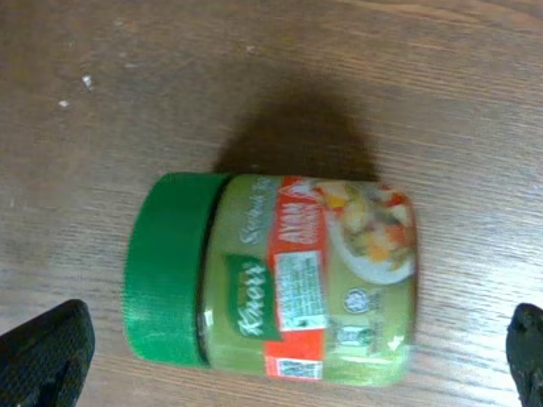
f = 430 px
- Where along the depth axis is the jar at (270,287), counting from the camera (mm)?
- The depth is 122 mm.
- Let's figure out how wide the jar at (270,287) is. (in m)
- Roughly 0.086 m.
